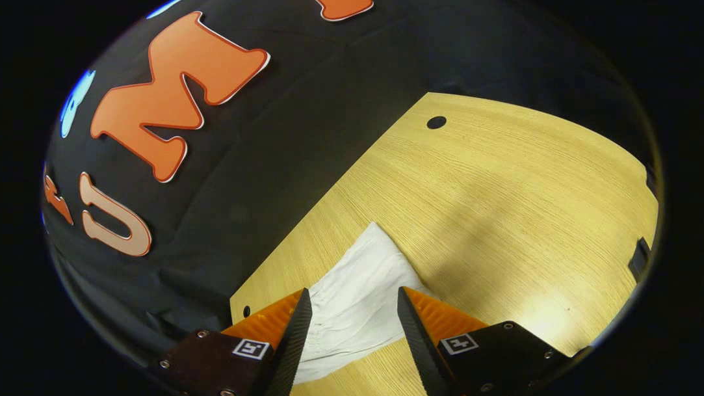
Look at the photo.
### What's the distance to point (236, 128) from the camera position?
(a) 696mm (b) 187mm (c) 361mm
(c) 361mm

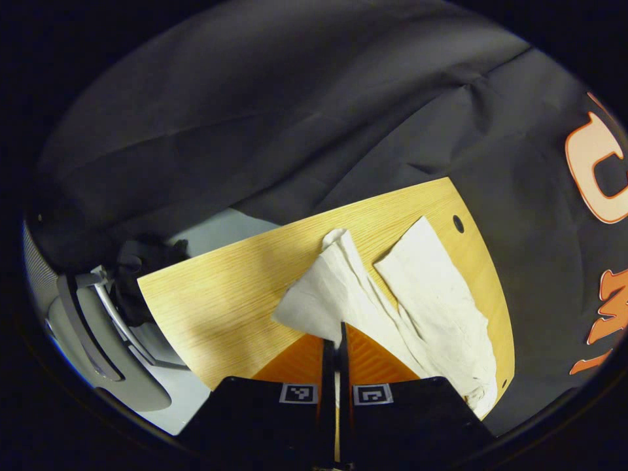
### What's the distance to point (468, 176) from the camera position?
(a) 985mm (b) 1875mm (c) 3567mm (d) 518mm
(d) 518mm

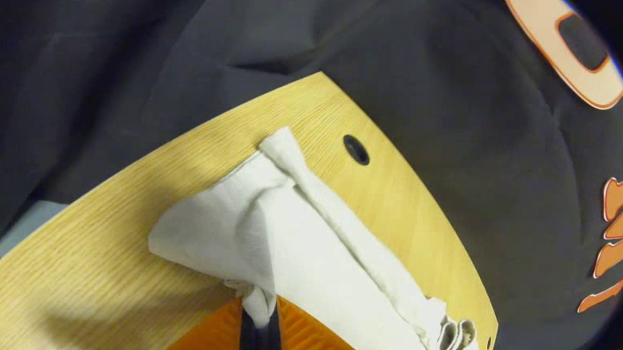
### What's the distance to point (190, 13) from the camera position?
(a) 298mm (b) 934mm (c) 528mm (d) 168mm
(a) 298mm

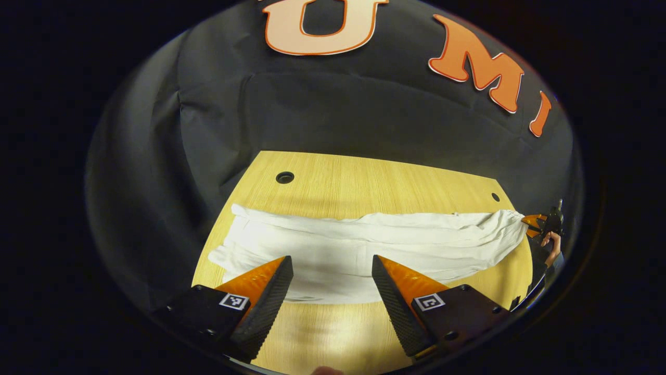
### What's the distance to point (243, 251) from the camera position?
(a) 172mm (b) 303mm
(b) 303mm

